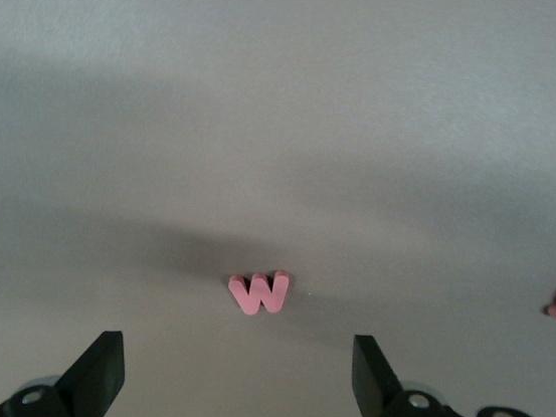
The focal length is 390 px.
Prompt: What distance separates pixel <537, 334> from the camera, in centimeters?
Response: 25.3

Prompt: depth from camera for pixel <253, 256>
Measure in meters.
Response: 0.235

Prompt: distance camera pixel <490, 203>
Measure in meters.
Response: 0.229

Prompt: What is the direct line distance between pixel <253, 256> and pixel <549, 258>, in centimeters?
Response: 17.8

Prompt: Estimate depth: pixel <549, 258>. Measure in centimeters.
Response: 23.9

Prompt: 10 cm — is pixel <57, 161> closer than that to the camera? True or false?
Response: false

